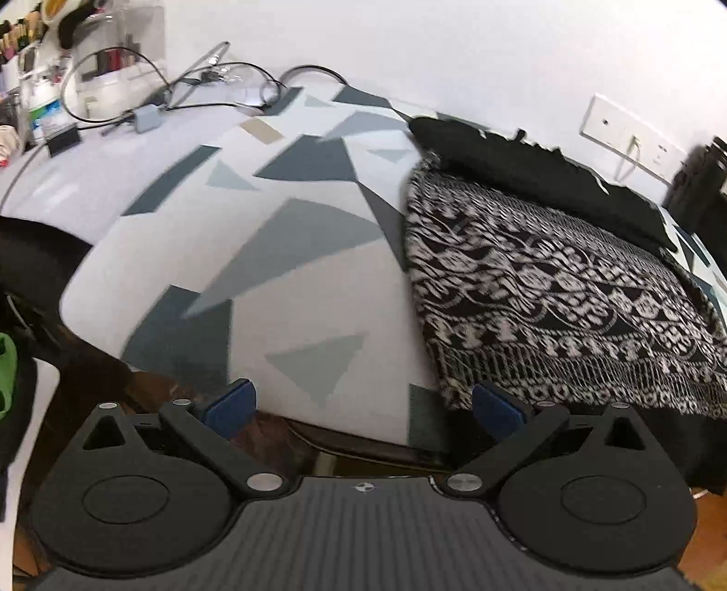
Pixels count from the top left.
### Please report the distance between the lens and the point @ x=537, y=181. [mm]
363

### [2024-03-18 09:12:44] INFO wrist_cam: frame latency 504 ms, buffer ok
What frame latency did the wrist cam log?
504 ms

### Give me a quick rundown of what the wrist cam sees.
A bed or table-like surface with a white, grey and dark geometric cover sits against a white wall, with a black and white patterned garment laid on its right side. Black cables and assorted small items are at the upper left, and a white wall plate is at the upper right. The gripper's two dark fingers with blue pads show along the bottom.

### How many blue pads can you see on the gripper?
There are two blue pads.

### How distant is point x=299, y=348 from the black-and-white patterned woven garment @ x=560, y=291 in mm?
208

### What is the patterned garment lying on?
the surface with the geometric triangle cover

